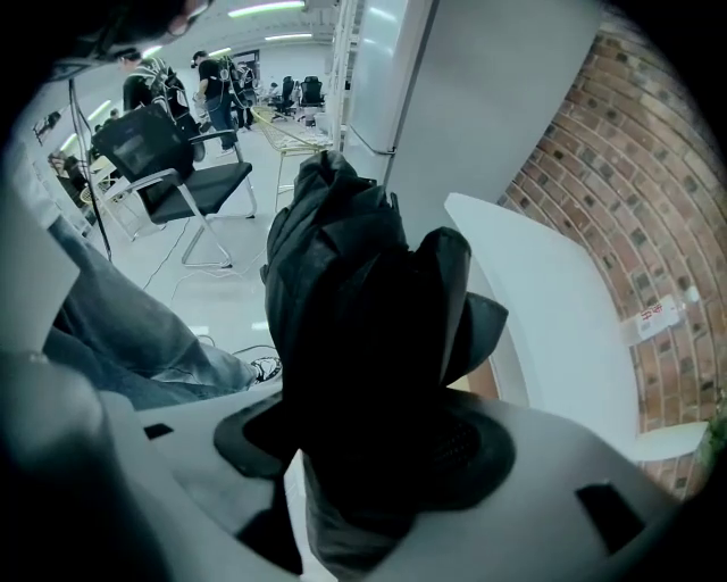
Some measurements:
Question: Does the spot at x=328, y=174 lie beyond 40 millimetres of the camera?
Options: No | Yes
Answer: Yes

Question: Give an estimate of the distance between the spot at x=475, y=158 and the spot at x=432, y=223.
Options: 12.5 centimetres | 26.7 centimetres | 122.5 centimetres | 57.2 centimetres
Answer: 26.7 centimetres

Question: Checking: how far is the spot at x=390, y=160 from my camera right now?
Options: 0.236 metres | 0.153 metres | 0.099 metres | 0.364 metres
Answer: 0.364 metres

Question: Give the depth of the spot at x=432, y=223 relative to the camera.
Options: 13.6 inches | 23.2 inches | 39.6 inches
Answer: 23.2 inches

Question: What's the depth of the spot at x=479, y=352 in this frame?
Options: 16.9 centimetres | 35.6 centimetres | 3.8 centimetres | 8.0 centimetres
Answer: 8.0 centimetres

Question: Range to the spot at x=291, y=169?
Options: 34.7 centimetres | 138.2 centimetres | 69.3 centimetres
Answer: 138.2 centimetres

